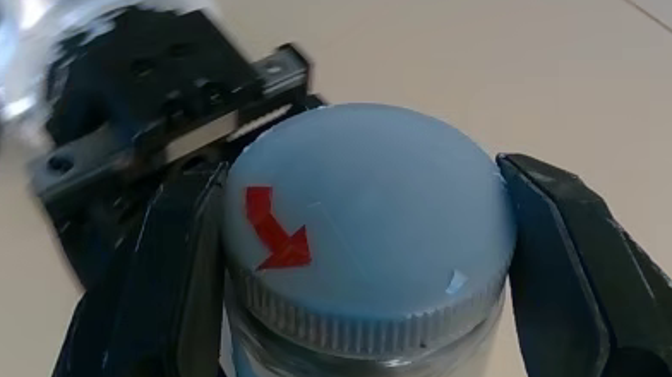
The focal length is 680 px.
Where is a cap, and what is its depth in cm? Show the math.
Position in the image: (362, 218)
Edges: (223, 231), (515, 231)
Size in pixels = 515 - 223 = 292 px
Actual size: about 4.8 cm
Distance = focal length * actual size / size in pixels = 680 * 4.8 / 292 = 11.2 cm
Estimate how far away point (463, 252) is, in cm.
10.9
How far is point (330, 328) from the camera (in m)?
0.10
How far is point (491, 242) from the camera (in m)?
0.11
